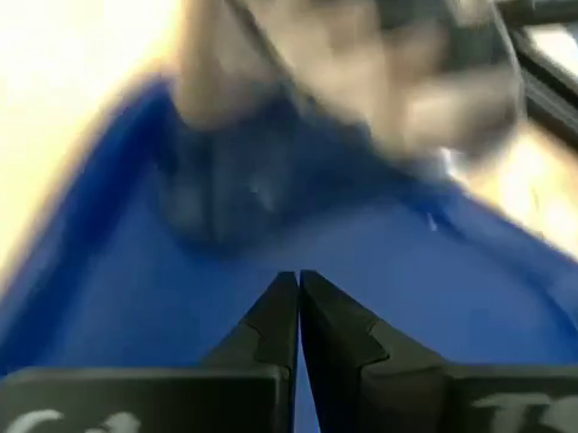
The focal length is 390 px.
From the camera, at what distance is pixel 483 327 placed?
0.24m

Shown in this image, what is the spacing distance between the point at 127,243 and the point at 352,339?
0.12m

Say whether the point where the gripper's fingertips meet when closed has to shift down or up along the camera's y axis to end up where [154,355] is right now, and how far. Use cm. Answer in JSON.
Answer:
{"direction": "down", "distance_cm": 3.3}

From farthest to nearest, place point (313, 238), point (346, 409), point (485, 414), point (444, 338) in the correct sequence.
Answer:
point (444, 338), point (313, 238), point (346, 409), point (485, 414)

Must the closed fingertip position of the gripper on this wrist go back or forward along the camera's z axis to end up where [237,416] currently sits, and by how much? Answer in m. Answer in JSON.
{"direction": "back", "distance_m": 0.074}

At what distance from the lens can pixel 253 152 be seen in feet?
0.65

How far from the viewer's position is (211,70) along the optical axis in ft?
0.67

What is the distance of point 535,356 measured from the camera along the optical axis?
0.831ft

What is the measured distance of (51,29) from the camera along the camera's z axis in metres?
0.17

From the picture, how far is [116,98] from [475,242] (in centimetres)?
22.3

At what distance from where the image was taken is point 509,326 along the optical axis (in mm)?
252

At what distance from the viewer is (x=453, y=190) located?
255 mm

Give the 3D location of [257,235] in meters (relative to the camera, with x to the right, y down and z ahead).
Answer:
(-0.015, 0.009, 0.185)

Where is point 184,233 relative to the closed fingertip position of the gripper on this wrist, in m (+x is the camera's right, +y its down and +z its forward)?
(-0.048, -0.013, 0.057)

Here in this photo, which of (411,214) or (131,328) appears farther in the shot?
(411,214)

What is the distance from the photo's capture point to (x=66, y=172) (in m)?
0.15

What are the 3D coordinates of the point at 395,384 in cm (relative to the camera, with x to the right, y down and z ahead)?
(1.3, 2.1, 4.8)

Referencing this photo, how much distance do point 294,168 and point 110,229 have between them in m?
0.10

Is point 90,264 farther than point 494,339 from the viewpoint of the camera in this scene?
No

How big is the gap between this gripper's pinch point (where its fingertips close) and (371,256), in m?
0.11

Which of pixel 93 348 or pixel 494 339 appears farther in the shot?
pixel 494 339

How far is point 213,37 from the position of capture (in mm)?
214

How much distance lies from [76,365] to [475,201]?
0.778 ft

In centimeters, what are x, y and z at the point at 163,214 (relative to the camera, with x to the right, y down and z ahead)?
(-5.4, -0.1, 16.5)

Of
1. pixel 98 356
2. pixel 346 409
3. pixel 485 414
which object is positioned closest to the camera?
pixel 485 414

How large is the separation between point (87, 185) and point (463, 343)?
0.700 ft

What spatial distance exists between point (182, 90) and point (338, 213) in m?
0.10
